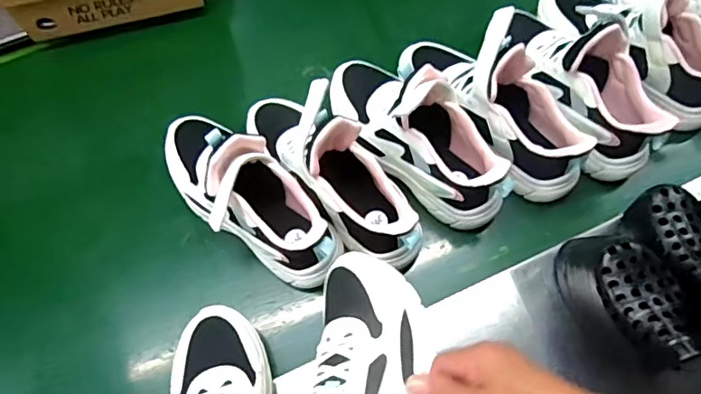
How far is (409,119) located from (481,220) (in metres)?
0.15

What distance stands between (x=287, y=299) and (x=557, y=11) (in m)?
0.52

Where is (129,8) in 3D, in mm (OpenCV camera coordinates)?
(-298, -254, 702)

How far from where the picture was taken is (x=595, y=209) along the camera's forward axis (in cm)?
65.4

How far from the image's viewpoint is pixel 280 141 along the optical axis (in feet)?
2.05

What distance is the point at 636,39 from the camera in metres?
0.64

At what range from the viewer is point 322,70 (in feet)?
2.38

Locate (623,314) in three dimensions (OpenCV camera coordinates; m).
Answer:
(0.243, 0.104, 0.463)

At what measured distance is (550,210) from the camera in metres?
0.65

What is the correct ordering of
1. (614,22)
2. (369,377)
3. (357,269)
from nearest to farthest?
(369,377) < (357,269) < (614,22)

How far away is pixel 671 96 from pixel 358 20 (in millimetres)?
428

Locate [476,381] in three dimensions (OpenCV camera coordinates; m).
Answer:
(0.092, 0.135, 0.378)

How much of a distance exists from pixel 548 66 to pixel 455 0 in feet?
0.70

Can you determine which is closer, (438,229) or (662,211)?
(662,211)

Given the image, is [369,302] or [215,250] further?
[215,250]

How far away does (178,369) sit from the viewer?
0.52 metres

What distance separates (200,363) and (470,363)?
0.27 m

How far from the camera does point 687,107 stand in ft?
2.14

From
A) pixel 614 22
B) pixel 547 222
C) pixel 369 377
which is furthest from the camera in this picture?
pixel 547 222

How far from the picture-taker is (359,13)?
766mm

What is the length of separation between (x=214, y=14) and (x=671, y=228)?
0.65 m

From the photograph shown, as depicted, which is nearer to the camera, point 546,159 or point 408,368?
point 408,368

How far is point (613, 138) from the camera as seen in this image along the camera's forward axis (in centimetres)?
60.5
